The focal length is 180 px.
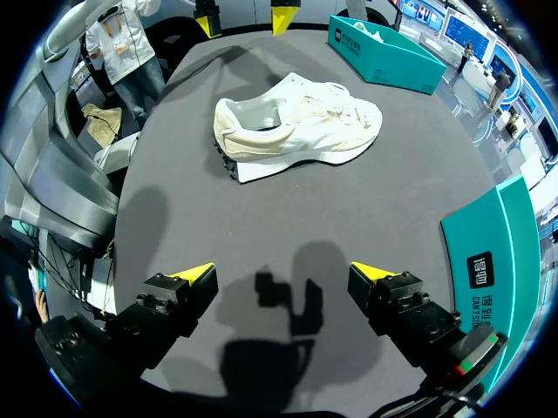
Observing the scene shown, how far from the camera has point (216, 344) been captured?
0.606 feet

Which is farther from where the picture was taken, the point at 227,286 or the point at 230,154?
the point at 230,154

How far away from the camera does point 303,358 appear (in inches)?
6.98

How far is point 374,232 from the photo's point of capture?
0.804 ft

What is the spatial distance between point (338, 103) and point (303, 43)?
0.595 meters

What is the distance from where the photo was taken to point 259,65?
44.3cm

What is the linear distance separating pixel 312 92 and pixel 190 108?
323mm

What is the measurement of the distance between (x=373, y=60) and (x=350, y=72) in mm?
98

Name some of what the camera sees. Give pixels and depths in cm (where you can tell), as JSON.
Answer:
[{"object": "teal box", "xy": [497, 262]}, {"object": "shoe", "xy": [296, 131], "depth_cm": 22.3}]

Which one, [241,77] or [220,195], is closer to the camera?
[220,195]

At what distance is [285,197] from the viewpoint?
0.271 m

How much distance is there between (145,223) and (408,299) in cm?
35.7

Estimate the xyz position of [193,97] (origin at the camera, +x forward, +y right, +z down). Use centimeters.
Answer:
(38.8, -23.5, -26.9)

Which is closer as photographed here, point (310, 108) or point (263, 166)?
point (310, 108)

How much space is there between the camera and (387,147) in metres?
0.308

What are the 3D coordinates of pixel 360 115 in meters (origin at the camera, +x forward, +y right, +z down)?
(0.248, 0.120, -0.133)

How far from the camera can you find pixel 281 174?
28.7 cm

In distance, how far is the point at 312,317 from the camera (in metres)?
0.203
